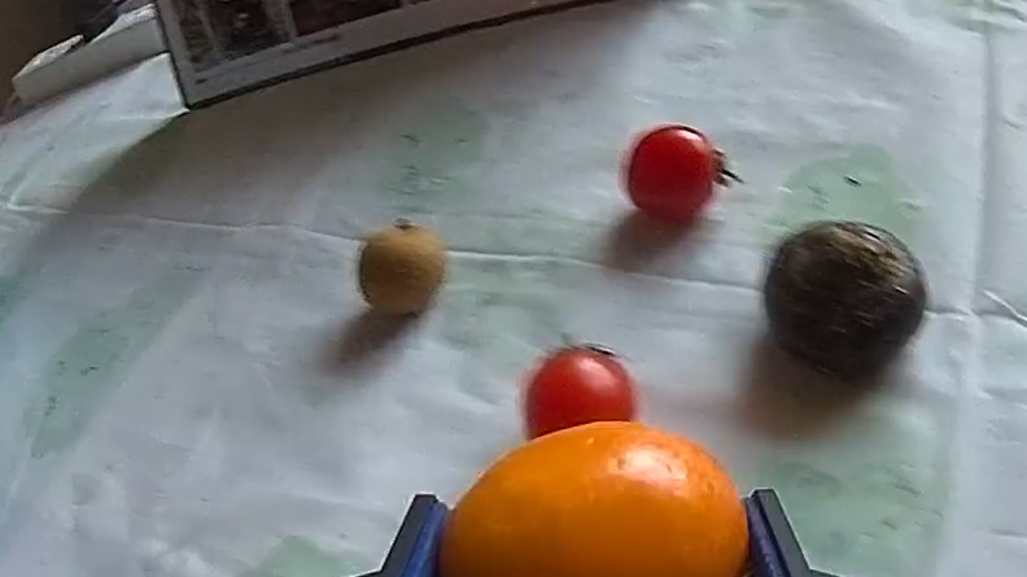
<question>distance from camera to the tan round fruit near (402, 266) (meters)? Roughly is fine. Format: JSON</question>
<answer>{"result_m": 0.22}</answer>
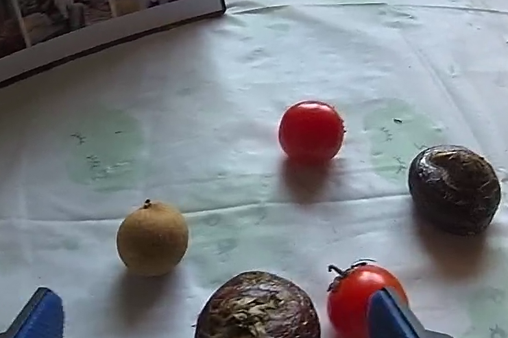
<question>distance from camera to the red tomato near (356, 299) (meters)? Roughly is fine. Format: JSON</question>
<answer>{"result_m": 0.12}</answer>
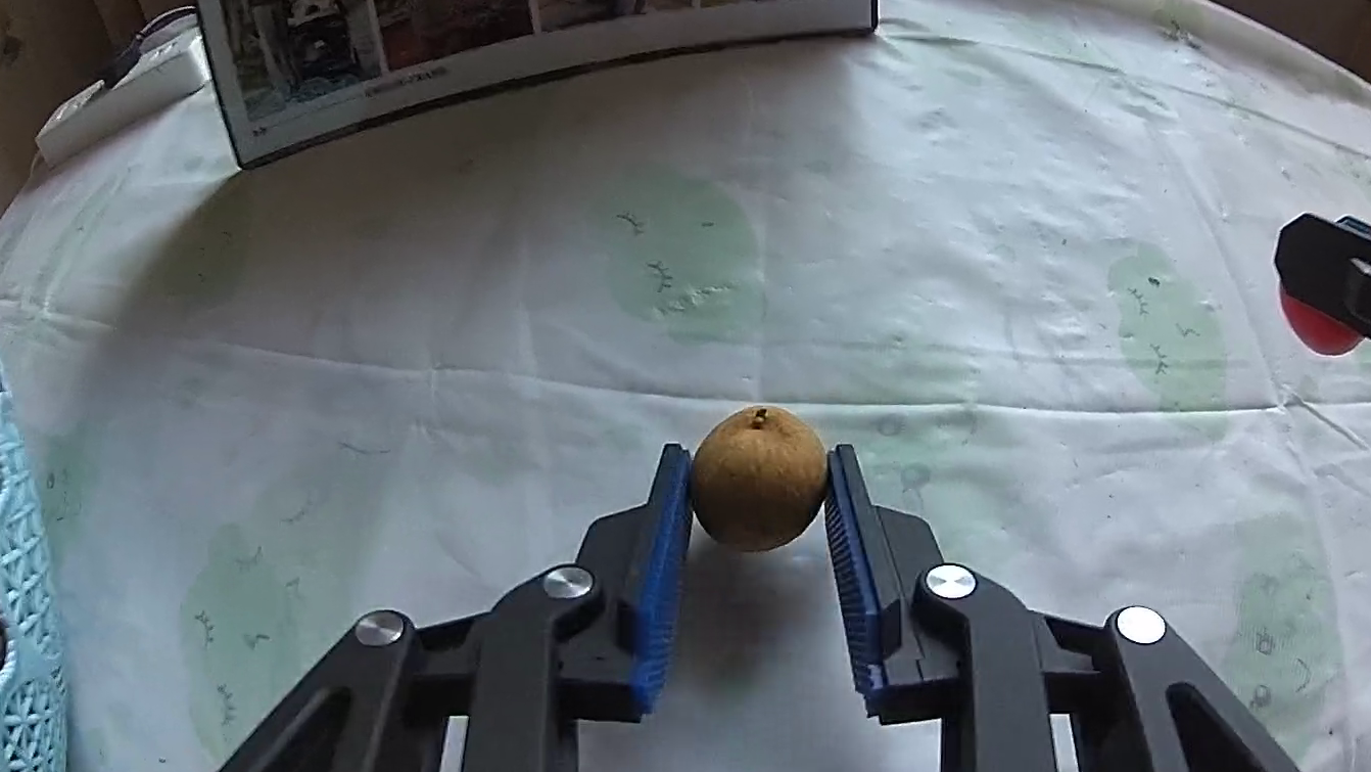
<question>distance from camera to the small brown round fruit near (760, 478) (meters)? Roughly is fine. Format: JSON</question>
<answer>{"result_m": 0.11}</answer>
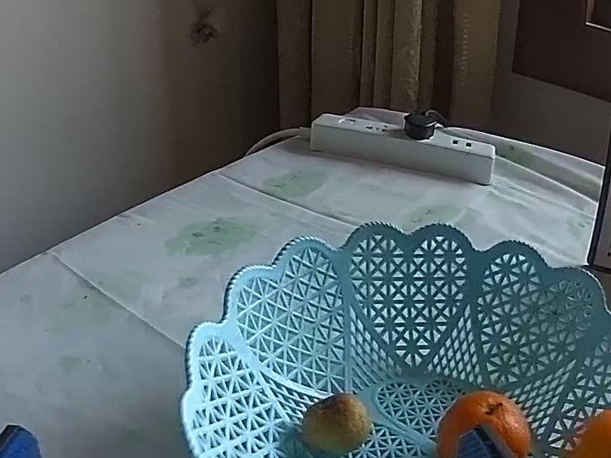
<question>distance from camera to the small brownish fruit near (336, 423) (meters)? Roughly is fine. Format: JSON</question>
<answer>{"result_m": 0.20}</answer>
